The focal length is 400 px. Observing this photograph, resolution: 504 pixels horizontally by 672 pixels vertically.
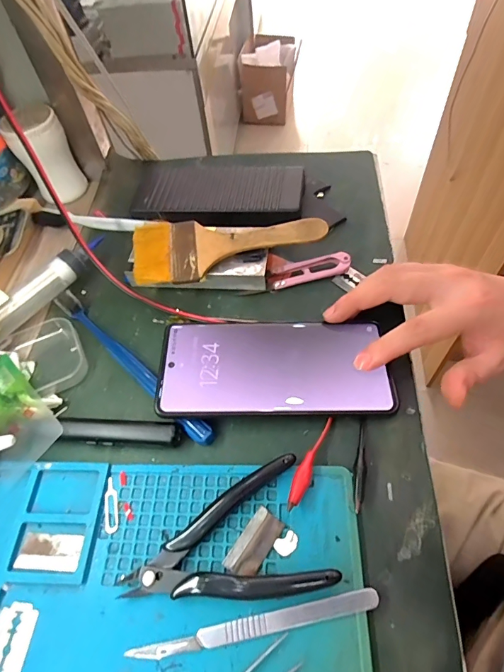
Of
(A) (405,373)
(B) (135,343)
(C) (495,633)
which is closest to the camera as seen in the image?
(A) (405,373)

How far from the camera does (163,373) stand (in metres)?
0.284

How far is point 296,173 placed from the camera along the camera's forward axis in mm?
390

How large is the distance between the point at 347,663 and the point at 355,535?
0.060 metres

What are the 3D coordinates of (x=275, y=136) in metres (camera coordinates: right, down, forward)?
(0.110, -0.960, 1.902)

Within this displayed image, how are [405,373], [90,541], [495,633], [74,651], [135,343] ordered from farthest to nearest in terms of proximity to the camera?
[495,633] → [135,343] → [405,373] → [90,541] → [74,651]

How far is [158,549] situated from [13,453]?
0.401 feet

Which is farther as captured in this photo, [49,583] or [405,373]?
[405,373]

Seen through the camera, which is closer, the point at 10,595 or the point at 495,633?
the point at 10,595

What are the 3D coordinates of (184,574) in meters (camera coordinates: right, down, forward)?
(-0.038, 0.135, 0.225)

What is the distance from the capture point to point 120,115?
38.6 cm

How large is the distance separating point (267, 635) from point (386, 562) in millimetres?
77

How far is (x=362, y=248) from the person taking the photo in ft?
1.171

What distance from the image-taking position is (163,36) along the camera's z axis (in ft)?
2.822

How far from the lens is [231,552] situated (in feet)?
0.767

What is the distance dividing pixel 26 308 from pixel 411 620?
13.34 inches

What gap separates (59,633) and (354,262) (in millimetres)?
328

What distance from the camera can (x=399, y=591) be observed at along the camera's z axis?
219mm

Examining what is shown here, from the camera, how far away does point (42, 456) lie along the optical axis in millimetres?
273

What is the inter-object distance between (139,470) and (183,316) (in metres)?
0.125

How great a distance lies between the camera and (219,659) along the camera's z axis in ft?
0.679

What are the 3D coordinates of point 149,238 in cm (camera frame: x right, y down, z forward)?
(-8.8, -8.4, 34.0)

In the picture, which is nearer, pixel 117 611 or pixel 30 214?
pixel 117 611
